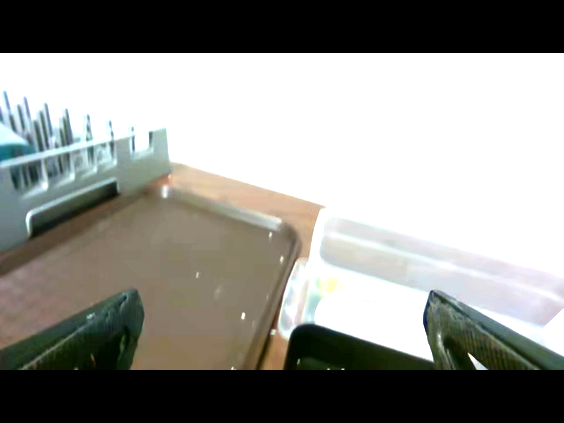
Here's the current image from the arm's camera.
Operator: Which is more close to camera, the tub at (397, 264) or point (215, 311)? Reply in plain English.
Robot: That's point (215, 311).
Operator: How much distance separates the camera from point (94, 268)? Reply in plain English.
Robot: Close to 13.2 inches.
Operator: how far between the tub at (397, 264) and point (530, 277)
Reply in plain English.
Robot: Somewhere around 6.2 inches.
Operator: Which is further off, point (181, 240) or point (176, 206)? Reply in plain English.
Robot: My answer is point (176, 206).
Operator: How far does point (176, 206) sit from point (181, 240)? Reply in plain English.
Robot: My estimate is 4.0 inches.
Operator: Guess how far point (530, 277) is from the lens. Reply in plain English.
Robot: It's roughly 13.8 inches from the lens.
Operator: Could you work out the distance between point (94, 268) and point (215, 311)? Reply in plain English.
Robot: Estimated: 6.1 inches.
